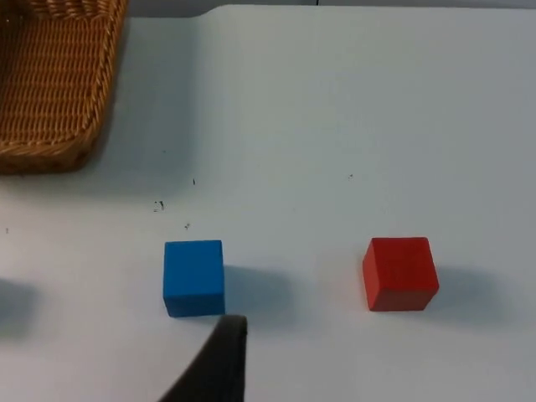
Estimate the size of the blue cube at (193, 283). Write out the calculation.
Physical size: about 6.6 cm
Edge pixels: (191, 241), (195, 315)
Size in pixels = sqrt((195 - 191)^2 + (315 - 241)^2) = 74 px
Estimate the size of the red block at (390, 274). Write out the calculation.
Physical size: about 6.4 cm
Edge pixels: (363, 275), (435, 273)
Size in pixels = sqrt((435 - 363)^2 + (275 - 273)^2) = 72 px
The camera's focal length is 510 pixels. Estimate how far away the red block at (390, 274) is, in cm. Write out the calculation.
Depth = focal length * physical size / size in pixels = 510 * 6.4 / 72 = 45.3 cm
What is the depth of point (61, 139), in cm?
47.2
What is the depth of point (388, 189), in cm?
53.1
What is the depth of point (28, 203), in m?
0.52
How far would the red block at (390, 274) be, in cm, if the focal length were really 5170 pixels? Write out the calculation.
Depth = focal length * physical size / size in pixels = 5170 * 6.4 / 72 = 459.6 cm
